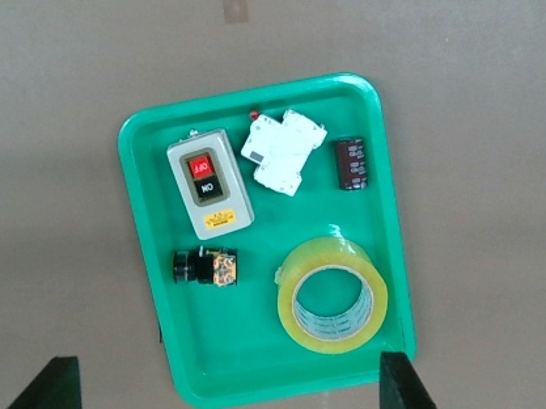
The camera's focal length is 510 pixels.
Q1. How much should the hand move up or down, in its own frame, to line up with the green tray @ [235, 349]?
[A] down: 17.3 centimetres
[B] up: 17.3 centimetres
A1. [A] down: 17.3 centimetres

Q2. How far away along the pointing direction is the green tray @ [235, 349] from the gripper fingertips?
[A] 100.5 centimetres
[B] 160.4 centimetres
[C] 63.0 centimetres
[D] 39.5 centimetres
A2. [D] 39.5 centimetres

